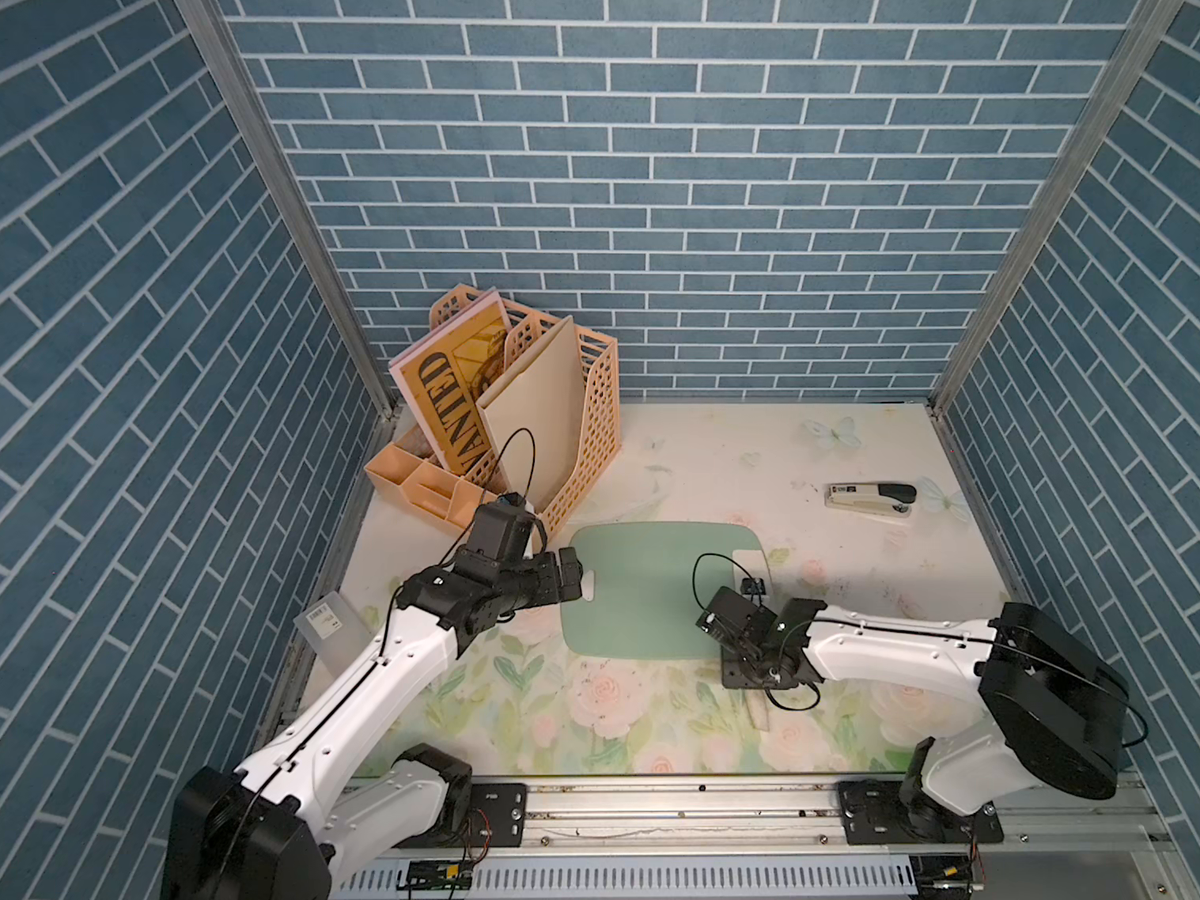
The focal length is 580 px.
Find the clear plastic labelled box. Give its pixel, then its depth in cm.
(322, 625), 89.3 cm
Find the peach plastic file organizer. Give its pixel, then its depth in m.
(460, 297), 1.048 m
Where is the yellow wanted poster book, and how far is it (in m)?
(442, 374), 0.924 m
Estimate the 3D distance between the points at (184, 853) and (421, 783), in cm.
24.6
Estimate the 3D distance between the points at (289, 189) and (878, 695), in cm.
117.0
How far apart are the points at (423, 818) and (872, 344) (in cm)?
107.2
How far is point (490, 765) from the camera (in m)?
0.792
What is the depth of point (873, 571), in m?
0.990
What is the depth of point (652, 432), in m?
1.193
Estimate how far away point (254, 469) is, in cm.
84.8
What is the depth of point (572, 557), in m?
0.748
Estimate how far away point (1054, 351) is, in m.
0.938
